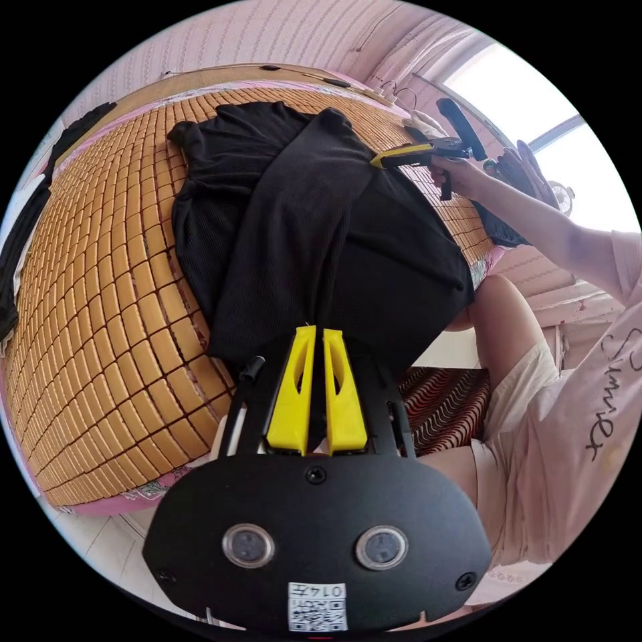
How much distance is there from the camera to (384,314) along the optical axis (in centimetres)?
24.7

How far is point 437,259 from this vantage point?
0.298 metres

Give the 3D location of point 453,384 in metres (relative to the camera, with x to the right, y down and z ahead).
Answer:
(0.370, 0.159, 0.442)

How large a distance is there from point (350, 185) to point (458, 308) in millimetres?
305

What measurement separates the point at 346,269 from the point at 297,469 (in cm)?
22.3

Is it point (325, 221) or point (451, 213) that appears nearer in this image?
point (325, 221)

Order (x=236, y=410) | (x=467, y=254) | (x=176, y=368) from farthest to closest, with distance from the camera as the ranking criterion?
1. (x=467, y=254)
2. (x=176, y=368)
3. (x=236, y=410)

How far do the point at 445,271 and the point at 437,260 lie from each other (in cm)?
2.6

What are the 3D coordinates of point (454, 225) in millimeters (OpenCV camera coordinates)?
(356, -276, 391)

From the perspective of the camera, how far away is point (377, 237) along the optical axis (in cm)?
25.2

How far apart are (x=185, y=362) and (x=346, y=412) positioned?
6.65 inches

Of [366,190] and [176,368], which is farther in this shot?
[366,190]

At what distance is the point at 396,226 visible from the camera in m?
0.274

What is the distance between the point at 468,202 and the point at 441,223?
0.434m

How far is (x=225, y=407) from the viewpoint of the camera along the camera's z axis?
161 mm

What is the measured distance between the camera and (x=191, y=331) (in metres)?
0.165

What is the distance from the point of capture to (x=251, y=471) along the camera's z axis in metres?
0.045

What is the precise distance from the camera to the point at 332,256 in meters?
0.212

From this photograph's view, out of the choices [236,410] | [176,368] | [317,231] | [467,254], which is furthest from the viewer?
[467,254]

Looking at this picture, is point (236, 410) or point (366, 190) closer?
point (236, 410)

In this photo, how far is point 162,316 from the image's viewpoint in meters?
0.154

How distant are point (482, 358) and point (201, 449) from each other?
0.657 metres

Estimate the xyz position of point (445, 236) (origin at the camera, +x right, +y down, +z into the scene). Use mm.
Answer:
(268, -200, 333)
